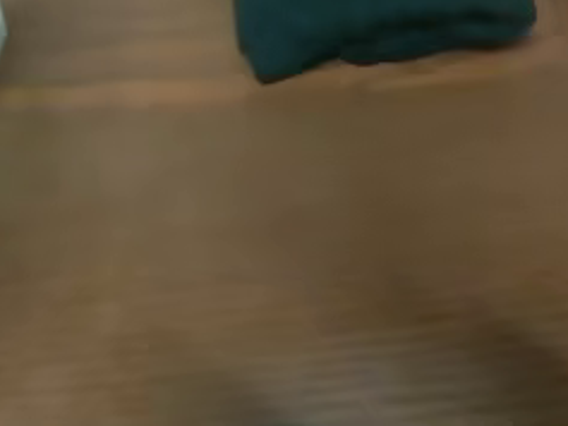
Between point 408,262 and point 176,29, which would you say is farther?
point 176,29

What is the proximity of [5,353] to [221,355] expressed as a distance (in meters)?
0.068

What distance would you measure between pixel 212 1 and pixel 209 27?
0.018 m

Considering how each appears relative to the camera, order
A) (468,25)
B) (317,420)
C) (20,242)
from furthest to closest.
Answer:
(468,25)
(20,242)
(317,420)

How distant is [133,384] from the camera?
232mm

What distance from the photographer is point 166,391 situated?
0.230m

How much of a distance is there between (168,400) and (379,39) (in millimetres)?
160

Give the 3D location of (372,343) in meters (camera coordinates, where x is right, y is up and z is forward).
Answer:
(0.027, -0.040, 0.235)

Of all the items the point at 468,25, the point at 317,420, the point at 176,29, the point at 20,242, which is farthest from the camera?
the point at 176,29

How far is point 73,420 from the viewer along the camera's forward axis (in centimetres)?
22.6

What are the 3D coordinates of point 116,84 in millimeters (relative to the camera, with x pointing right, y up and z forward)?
(-68, 52, 319)

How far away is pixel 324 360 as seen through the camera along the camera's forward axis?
0.763ft

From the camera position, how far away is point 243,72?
12.49 inches

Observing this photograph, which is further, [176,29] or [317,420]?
[176,29]

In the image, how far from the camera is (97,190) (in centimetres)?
28.3

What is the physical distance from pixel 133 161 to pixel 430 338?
0.128m

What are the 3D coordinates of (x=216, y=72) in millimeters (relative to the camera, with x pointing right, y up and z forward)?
(-27, 57, 319)

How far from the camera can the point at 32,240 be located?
27.0 centimetres

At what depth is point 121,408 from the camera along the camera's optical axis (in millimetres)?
228

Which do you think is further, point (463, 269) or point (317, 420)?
point (463, 269)

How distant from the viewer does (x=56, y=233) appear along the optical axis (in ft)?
0.891

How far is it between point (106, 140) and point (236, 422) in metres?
0.128

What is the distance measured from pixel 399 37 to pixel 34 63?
0.500ft
